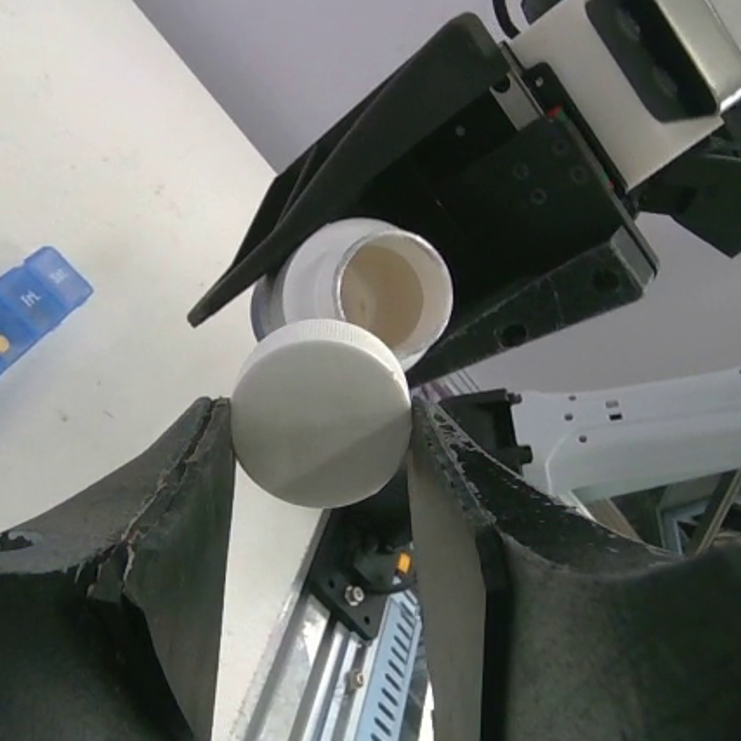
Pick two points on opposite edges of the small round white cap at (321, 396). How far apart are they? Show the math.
Actual size ≈ 4.0 cm
Edges: (321, 320), (321, 507)
Size in the image = 507 - 320 = 187 px
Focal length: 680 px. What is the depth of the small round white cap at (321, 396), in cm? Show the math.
Distance = focal length × actual size / size in the image = 680 × 4.0 / 187 = 14.5 cm
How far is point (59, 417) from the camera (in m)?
0.383
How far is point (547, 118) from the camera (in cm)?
19.9
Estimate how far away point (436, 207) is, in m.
0.235
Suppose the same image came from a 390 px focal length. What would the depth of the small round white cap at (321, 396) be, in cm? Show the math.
Distance = focal length × actual size / size in the image = 390 × 4.0 / 187 = 8.3 cm
